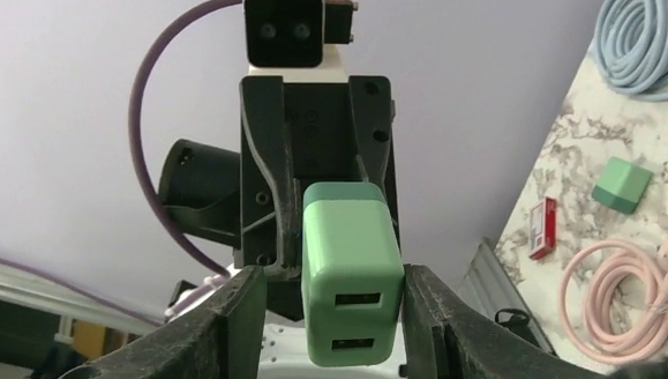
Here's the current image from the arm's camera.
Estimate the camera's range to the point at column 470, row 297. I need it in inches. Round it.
about 30 inches
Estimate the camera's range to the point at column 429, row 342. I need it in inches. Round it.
about 4 inches
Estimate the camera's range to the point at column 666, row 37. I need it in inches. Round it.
about 17 inches
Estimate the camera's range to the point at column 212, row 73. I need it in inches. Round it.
about 28 inches
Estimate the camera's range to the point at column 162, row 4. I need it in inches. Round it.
about 27 inches
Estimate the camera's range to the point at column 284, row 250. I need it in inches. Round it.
about 7 inches
